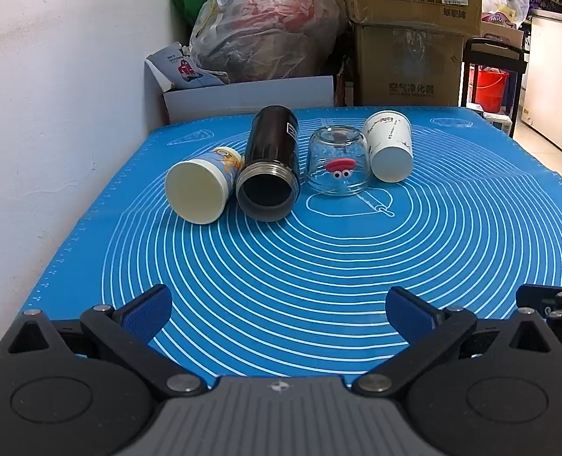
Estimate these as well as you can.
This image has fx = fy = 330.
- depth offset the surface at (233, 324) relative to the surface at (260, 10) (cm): -34
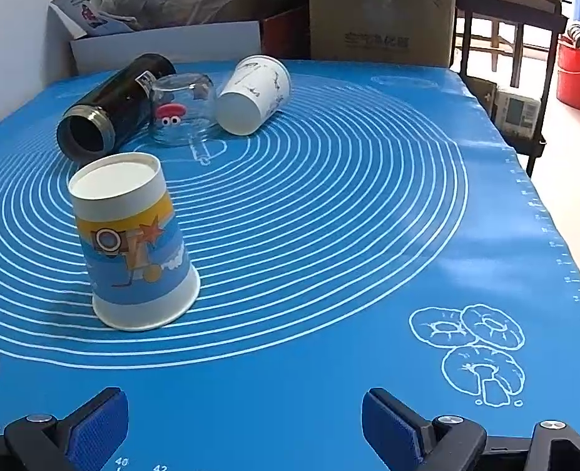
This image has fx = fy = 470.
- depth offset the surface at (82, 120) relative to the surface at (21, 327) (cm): 16
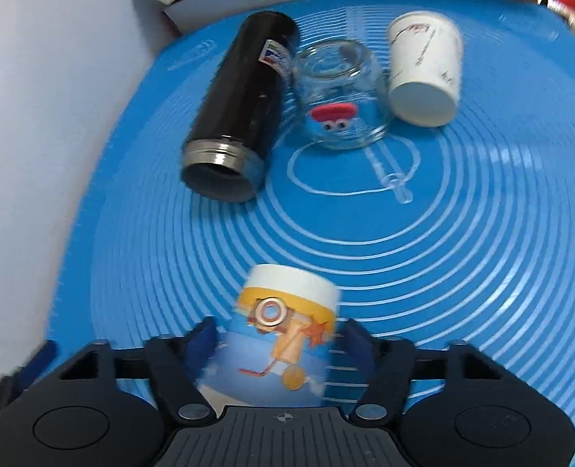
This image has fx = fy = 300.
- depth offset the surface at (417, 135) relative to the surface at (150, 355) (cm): 13
